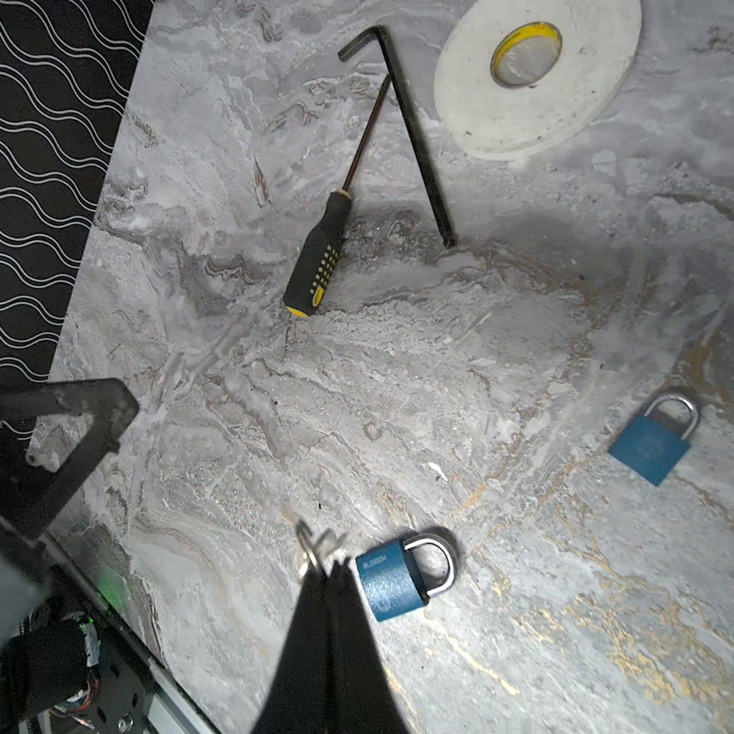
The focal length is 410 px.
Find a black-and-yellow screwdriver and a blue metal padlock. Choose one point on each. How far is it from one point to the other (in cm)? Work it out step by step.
Black-and-yellow screwdriver: at (318, 258), depth ≈ 30.5 cm
Blue metal padlock: at (649, 447), depth ≈ 19.9 cm
Gap across the image ≈ 19.7 cm
Depth gap = 30.5 − 19.9 = 10.6 cm
Distance = √(gap across the image² + depth gap²) = √(19.7² + 10.6²) = 22.4 cm
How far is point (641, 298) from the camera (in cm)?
21.8
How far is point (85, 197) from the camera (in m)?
0.591
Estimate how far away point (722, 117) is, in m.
0.211
